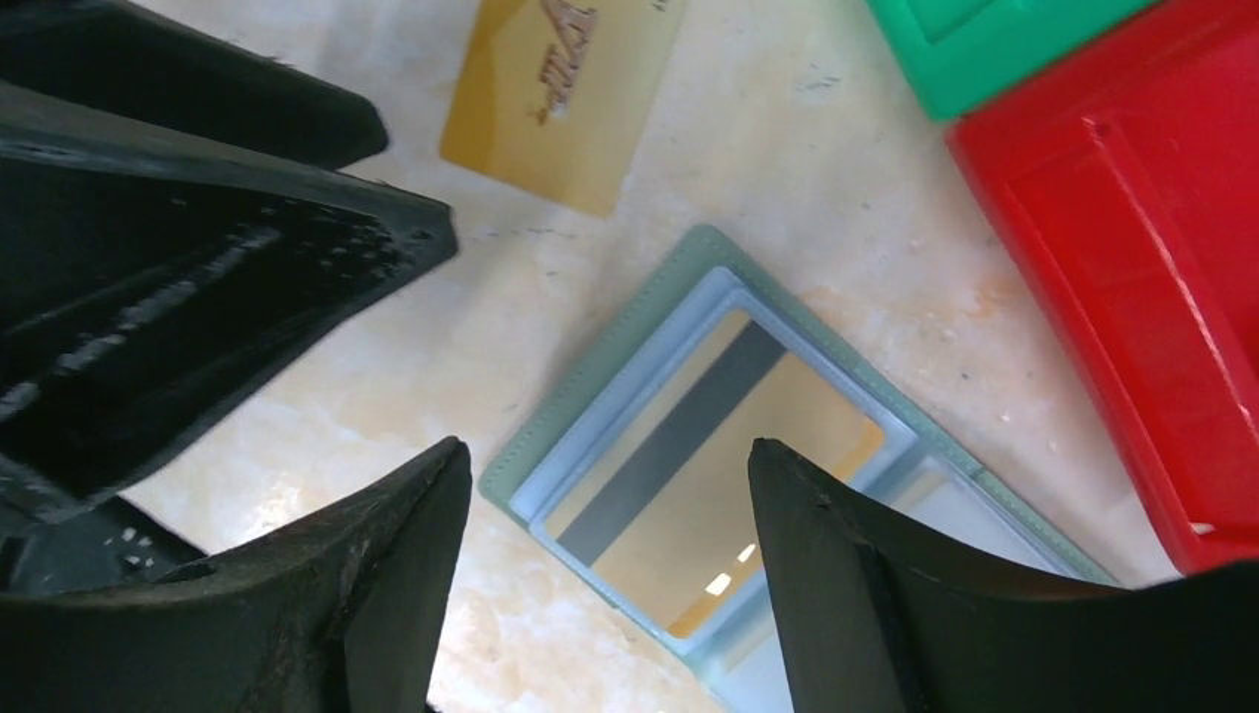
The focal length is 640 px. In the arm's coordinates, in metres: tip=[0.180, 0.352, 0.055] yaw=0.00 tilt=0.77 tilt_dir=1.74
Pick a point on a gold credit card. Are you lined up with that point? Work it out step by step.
Gold credit card: pixel (566, 58)
Spot straight below the gripper: (633, 422)
Offset right in the picture ~ -0.020 m
Offset up in the picture ~ 0.099 m
Picture right, in the arm's axes = (cos(yaw), sin(yaw)) = (cos(0.00), sin(0.00)) = (1.000, 0.000)
Picture up, in the arm's axes = (-sin(yaw), cos(yaw)) = (0.000, 1.000)
Move = offset right * picture right + offset up * picture up = -0.020 * (1.000, 0.000) + 0.099 * (0.000, 1.000) = (-0.020, 0.099) m
New position = tip + move = (0.180, 0.352) + (-0.020, 0.099) = (0.160, 0.451) m
Length of the move = sqrt((-0.020)**2 + 0.099**2) = 0.101 m
Lined up (within 0.02 m)? 0.101 >= 0.02, so no
